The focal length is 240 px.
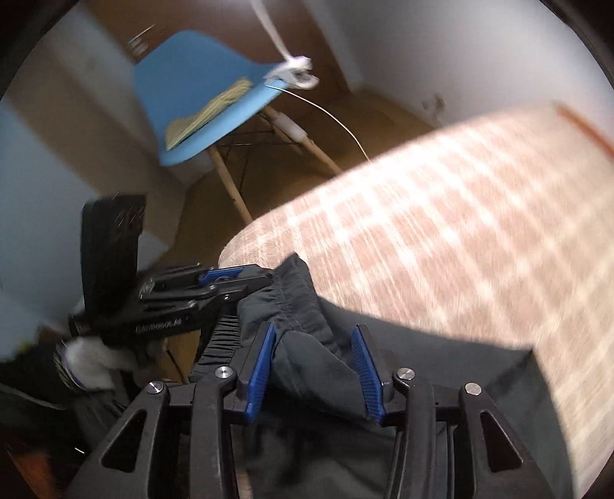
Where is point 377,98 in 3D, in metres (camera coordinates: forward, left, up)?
(0.944, -0.357, 0.853)

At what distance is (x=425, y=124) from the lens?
28.14 inches

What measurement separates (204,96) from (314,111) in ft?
2.513

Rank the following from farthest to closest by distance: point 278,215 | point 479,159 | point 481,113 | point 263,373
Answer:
point 481,113
point 278,215
point 479,159
point 263,373

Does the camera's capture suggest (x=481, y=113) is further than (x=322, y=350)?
Yes

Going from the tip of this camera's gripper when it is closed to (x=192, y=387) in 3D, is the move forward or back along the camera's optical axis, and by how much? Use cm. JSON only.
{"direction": "back", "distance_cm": 5.6}

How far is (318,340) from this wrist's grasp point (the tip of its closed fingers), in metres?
0.017

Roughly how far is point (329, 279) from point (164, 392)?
14.6 cm

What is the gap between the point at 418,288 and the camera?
150 mm

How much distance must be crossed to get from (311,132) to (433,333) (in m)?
1.125

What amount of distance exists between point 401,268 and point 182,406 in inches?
6.20

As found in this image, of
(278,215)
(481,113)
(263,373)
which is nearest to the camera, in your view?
(263,373)

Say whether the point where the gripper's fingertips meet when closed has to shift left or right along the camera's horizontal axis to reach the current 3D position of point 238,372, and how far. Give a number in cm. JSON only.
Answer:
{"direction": "left", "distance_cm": 2.6}

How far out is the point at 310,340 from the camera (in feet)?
0.452

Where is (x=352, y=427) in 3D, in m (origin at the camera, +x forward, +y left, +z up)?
(0.117, -0.027, -0.095)

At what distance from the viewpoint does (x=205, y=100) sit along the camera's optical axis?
0.583 metres

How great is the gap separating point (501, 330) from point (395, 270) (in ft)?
0.294

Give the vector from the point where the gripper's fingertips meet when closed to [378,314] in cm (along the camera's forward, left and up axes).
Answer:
(2.6, -4.8, 0.4)

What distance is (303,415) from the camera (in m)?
0.131

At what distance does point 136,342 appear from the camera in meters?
0.122

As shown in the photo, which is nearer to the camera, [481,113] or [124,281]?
[124,281]

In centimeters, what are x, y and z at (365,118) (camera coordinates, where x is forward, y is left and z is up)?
(89.1, -26.4, 66.7)

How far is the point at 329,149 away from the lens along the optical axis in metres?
0.876

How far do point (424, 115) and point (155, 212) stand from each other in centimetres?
133.5

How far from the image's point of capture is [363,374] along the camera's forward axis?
9.1 centimetres

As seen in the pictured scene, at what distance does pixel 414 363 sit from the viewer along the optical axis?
0.119 metres
